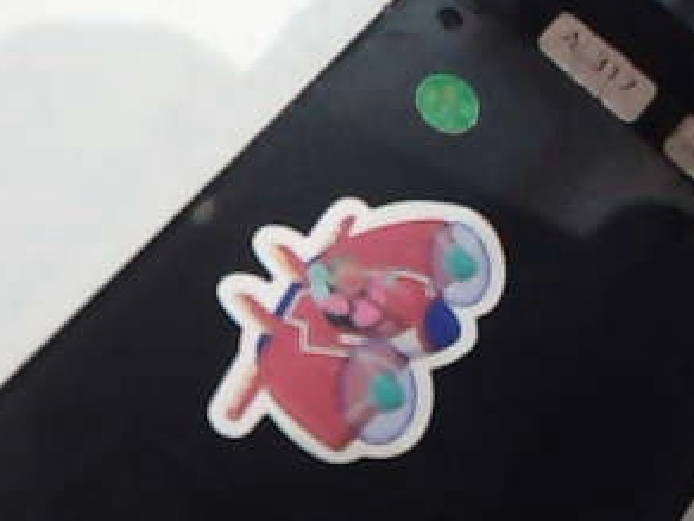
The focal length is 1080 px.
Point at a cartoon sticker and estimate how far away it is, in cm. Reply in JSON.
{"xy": [357, 327], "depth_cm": 14.8}
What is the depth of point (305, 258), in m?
0.150
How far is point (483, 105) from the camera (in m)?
0.166
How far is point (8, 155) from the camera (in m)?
0.163
